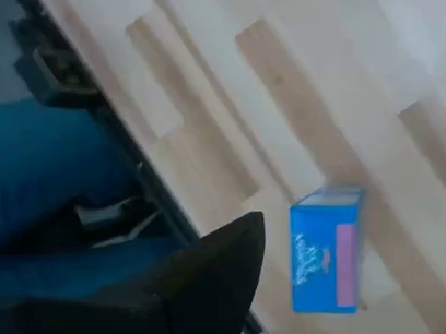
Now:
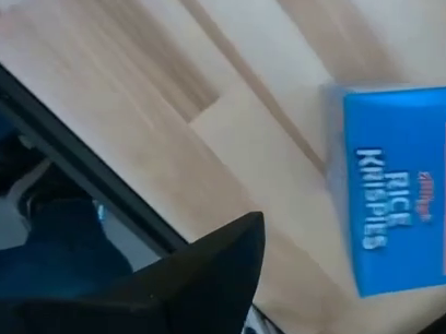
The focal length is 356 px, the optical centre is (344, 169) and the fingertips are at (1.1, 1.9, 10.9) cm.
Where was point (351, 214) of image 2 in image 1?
[290, 265]
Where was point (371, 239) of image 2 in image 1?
[299, 279]
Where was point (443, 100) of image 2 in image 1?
[335, 213]
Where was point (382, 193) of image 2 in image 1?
[304, 257]
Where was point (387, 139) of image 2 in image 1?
[308, 230]
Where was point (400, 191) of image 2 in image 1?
[312, 257]
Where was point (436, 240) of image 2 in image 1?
[332, 284]
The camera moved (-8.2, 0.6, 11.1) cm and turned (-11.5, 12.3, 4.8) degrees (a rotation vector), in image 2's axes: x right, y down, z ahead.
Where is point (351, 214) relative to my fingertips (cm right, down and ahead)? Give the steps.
Same point in image 1: (290, 265)
Lens distortion: small
Without the rotation = (290, 265) rotated by (11.5, -12.3, -4.8) degrees = (217, 202)
Shift in x = 217 − 351 = -134 px
Pixels from centre = 217 − 344 = -127 px
Depth = (focal length × move right − pixels from centre × move ahead) / shift = (356 × (-8.2) − (-127) × 11.1) / (-134) = (-2919.2 − (-1409.7)) / (-134) = -1509.5 / (-134) = 11.3 cm
Right of the camera = (x − centre x) × depth / focal length = (351 − 344) × 11.3 / 356 = 0.2 cm
Down from the camera = (y − centre y) × depth / focal length = (214 − 169) × 11.3 / 356 = 1.4 cm
Offset = (right, down, depth) − fingertips = (0.2, 1.4, 11.3) − (1.1, 1.9, 10.9) = (-0.9, -0.5, 0.4) cm
Between the fingers? yes
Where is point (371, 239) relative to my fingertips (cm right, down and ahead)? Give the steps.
Same point in image 1: (299, 279)
Lens distortion: small
Without the rotation = (299, 279) rotated by (11.5, -12.3, -4.8) degrees = (228, 214)
Shift in x = 228 − 371 = -143 px
Pixels from centre = 228 − 344 = -116 px
Depth = (focal length × move right − pixels from centre × move ahead) / shift = (356 × (-8.2) − (-116) × 11.1) / (-143) = (-2919.2 − (-1287.6)) / (-143) = -1631.6 / (-143) = 11.4 cm
Right of the camera = (x − centre x) × depth / focal length = (371 − 344) × 11.4 / 356 = 0.9 cm
Down from the camera = (y − centre y) × depth / focal length = (239 − 169) × 11.4 / 356 = 2.2 cm
Offset = (right, down, depth) − fingertips = (0.9, 2.2, 11.4) − (1.1, 1.9, 10.9) = (-0.2, 0.3, 0.5) cm
Between the fingers? yes
